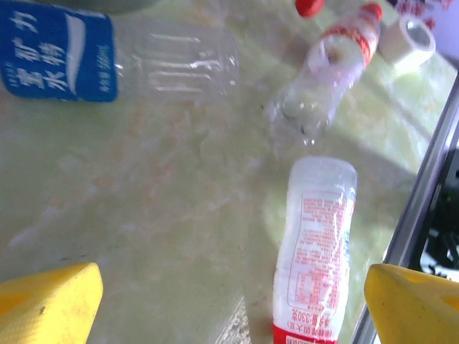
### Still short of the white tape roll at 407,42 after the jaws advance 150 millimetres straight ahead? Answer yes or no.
Yes

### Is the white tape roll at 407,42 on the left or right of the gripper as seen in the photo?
right

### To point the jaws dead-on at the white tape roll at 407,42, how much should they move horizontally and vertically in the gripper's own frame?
Right 229 millimetres and up 42 millimetres

